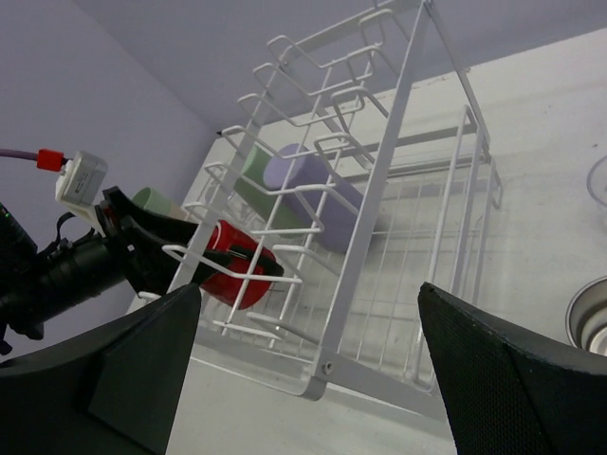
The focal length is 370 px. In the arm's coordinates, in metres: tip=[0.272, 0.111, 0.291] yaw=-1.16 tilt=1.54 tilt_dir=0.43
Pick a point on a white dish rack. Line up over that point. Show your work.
White dish rack: at (336, 322)
Spot straight below the gripper: (493, 408)
Offset right in the picture ≈ -0.013 m
Offset up in the picture ≈ -0.001 m
Picture right, in the arm's axes = (cos(yaw), sin(yaw)) = (cos(-1.16), sin(-1.16)) = (0.399, -0.917)
Picture up, in the arm's axes = (-sin(yaw), cos(yaw)) = (0.917, 0.399)
Move = offset right · picture right + offset up · picture up = -0.013 · (0.399, -0.917) + (-0.001) · (0.917, 0.399) = (-0.006, 0.012) m
New position = tip + move = (0.272, 0.111) + (-0.006, 0.012) = (0.266, 0.123) m
Length of the move = √((-0.006)² + 0.012²) = 0.013 m
Already lined up (within 0.02 m)? 0.013 < 0.02, so yes
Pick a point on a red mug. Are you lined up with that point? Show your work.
Red mug: at (229, 241)
Spot straight below the gripper: (493, 408)
Offset right in the picture ≈ -0.193 m
Offset up in the picture ≈ 0.170 m
Picture right, in the arm's axes = (cos(yaw), sin(yaw)) = (cos(-1.16), sin(-1.16)) = (0.399, -0.917)
Picture up, in the arm's axes = (-sin(yaw), cos(yaw)) = (0.917, 0.399)
Move = offset right · picture right + offset up · picture up = -0.193 · (0.399, -0.917) + 0.170 · (0.917, 0.399) = (0.079, 0.245) m
New position = tip + move = (0.272, 0.111) + (0.079, 0.245) = (0.351, 0.356) m
Length of the move = √(0.079² + 0.245²) = 0.257 m
Lined up (within 0.02 m)? 0.257 ≥ 0.02, so no
